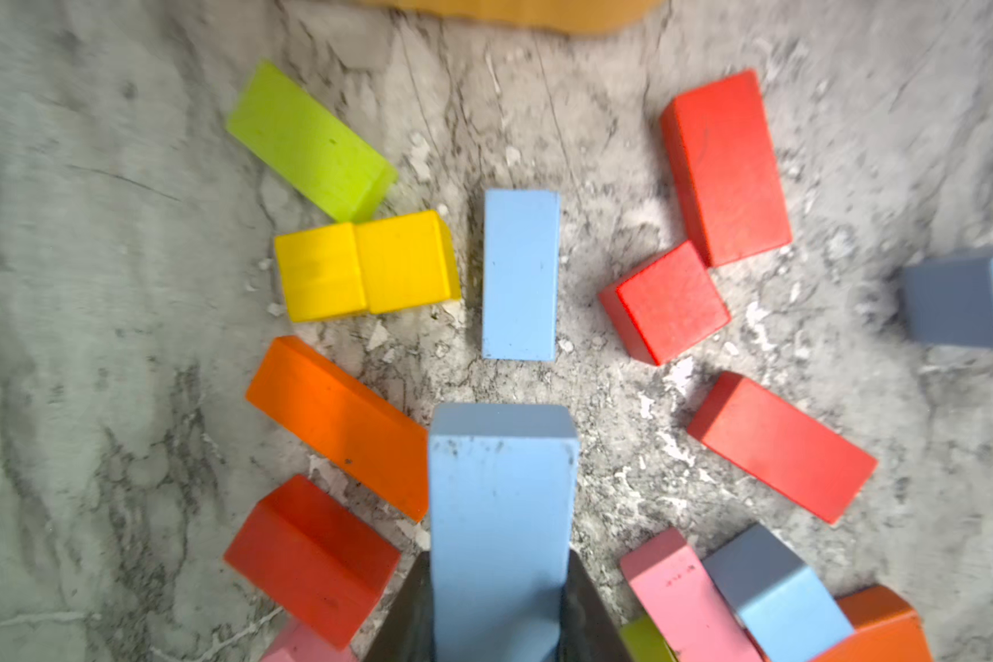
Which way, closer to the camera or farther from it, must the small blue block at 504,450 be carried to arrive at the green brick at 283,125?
Farther.
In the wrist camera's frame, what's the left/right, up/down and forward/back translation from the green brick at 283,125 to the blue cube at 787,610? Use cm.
18.1 cm right, then 16.4 cm down, then 0.6 cm back.
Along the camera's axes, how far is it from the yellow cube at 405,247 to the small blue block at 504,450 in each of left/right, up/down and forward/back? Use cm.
3.1 cm right, then 4.8 cm down, then 6.6 cm back.
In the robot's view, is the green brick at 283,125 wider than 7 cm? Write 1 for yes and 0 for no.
0
